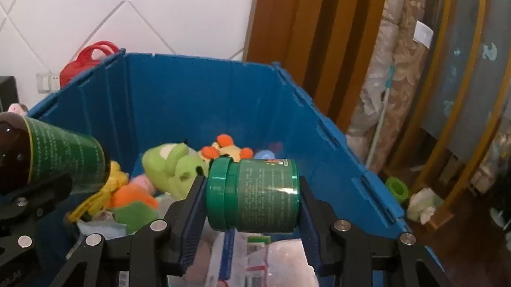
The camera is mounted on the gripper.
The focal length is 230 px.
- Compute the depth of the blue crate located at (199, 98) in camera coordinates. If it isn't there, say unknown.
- 56.0 centimetres
